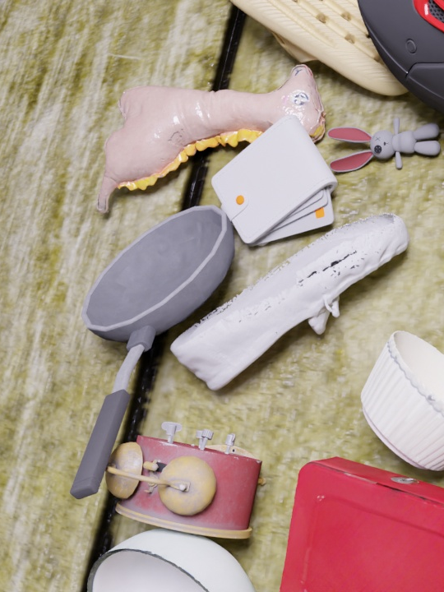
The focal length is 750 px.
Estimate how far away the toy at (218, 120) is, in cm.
83.8
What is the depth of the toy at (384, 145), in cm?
74.9
